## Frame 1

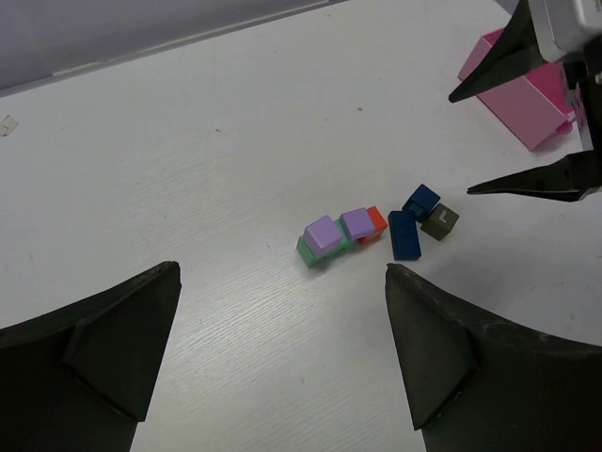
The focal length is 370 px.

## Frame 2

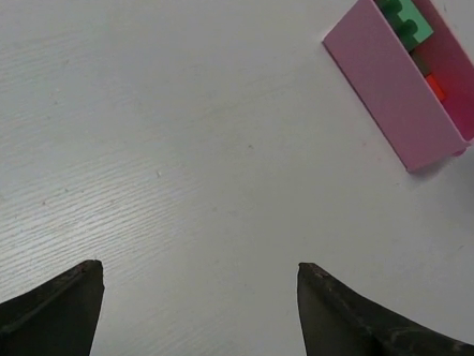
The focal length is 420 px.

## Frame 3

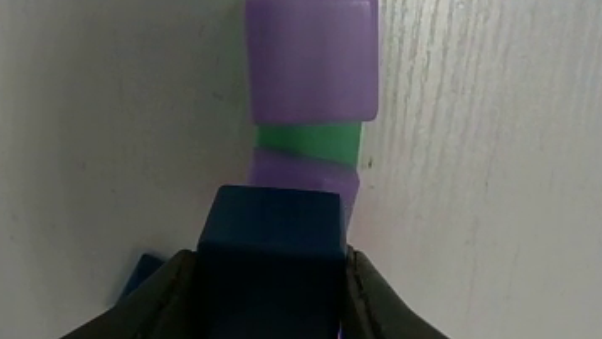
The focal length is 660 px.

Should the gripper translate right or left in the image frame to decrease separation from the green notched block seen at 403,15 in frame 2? right
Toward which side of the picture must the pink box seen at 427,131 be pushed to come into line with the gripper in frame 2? left
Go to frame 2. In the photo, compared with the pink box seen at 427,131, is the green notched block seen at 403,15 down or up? up
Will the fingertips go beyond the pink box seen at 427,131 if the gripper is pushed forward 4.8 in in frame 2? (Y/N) N
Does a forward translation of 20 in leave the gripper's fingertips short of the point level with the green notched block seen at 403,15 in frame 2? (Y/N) N
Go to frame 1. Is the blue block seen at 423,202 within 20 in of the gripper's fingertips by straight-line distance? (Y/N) Y
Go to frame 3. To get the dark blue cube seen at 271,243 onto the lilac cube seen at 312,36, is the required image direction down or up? up
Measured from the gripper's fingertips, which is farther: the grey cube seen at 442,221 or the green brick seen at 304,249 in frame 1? the grey cube
